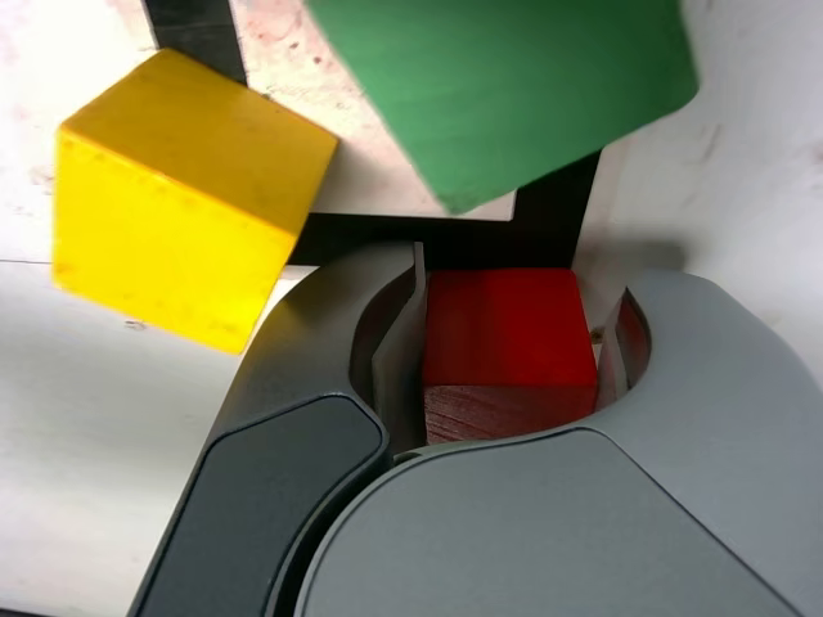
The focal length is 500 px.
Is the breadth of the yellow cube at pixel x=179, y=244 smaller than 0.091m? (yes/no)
Yes.
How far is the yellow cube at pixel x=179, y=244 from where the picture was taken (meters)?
Its depth is about 0.088m.
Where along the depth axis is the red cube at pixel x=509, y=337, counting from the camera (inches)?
It's 4.4in away.
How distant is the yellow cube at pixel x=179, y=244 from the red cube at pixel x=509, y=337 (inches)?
I'd say 2.8in.
